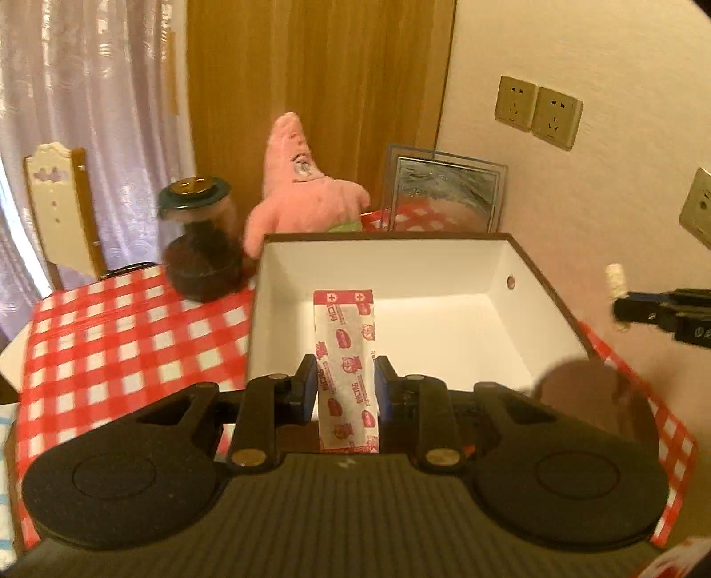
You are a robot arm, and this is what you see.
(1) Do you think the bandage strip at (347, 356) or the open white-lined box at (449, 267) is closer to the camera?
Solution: bandage strip
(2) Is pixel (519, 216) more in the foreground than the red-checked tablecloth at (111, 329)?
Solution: No
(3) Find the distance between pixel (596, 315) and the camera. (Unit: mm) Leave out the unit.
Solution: 451
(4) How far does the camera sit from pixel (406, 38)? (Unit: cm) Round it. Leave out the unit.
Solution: 49
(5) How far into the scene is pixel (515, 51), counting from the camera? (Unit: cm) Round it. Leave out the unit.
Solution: 43
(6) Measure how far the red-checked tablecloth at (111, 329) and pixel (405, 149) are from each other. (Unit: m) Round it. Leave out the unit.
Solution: 0.56
